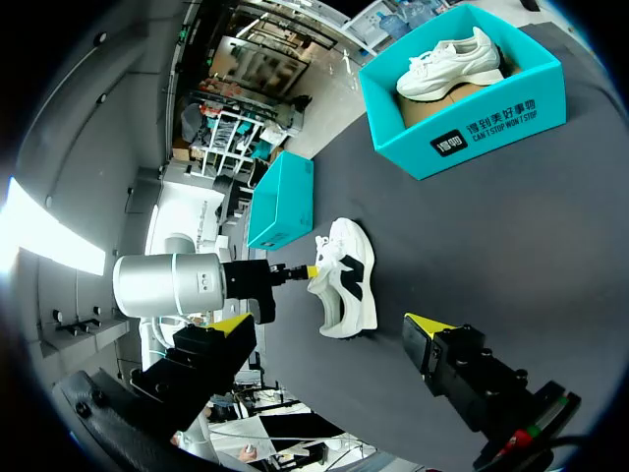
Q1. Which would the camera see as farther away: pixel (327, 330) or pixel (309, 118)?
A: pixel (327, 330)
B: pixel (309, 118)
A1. B: pixel (309, 118)

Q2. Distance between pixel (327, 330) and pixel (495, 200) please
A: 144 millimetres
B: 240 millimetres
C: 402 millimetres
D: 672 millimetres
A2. C: 402 millimetres

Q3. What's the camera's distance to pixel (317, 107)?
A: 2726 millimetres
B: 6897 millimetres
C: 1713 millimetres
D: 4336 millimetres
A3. A: 2726 millimetres

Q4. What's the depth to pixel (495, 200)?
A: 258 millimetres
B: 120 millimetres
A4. A: 258 millimetres

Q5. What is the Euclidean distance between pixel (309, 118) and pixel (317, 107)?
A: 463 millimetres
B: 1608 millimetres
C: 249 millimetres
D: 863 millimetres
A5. C: 249 millimetres

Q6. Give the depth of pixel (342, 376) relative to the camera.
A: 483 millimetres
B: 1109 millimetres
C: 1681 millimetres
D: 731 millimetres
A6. A: 483 millimetres

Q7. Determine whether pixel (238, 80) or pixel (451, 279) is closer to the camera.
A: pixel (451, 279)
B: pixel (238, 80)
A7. A: pixel (451, 279)

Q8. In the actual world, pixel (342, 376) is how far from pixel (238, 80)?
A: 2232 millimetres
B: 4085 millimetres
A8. B: 4085 millimetres

